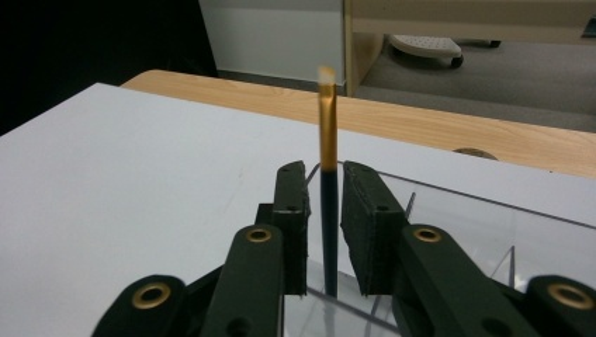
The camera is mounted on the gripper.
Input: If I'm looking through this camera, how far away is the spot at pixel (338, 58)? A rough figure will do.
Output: 1349 millimeters
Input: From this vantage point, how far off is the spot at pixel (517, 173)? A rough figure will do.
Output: 250 millimeters
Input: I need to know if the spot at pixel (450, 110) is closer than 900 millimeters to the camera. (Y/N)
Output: N
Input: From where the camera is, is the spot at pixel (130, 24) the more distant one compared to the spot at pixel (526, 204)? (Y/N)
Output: Y
